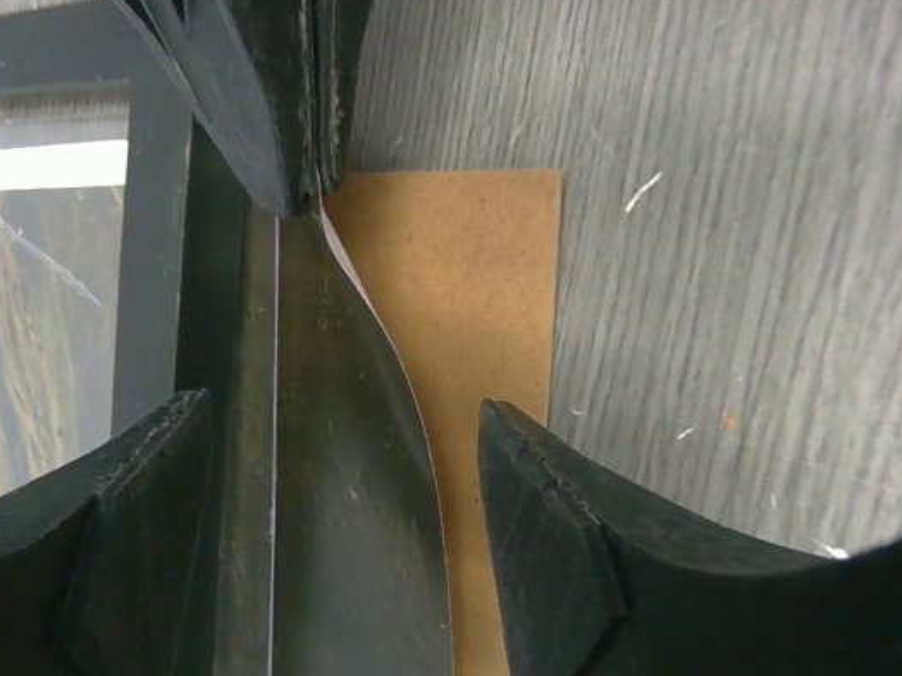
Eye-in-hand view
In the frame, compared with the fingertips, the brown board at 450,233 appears higher.
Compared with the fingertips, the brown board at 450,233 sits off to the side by 0.9 inches to the right.
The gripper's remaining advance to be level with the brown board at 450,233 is 1.6 inches.
